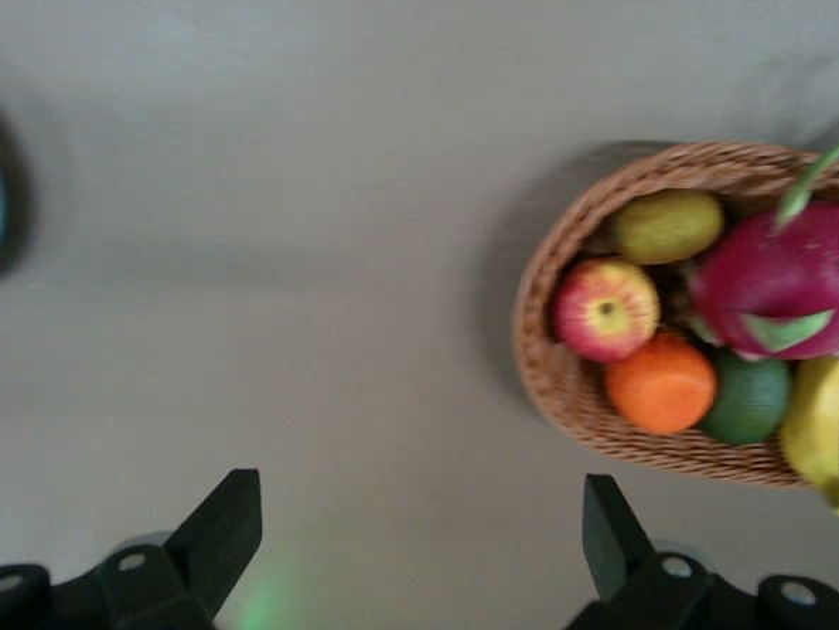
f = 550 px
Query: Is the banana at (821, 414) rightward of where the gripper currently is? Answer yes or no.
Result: Yes.
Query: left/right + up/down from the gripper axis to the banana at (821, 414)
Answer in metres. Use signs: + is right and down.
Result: (0.273, 0.042)
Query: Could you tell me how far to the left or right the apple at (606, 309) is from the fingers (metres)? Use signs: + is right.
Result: 0.109
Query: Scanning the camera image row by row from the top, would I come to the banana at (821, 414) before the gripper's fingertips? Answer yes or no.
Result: Yes.
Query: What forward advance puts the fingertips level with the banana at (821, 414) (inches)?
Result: 8.9
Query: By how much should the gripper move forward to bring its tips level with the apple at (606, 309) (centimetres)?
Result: 20.5
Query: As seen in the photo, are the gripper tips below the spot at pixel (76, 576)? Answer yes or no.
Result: No.
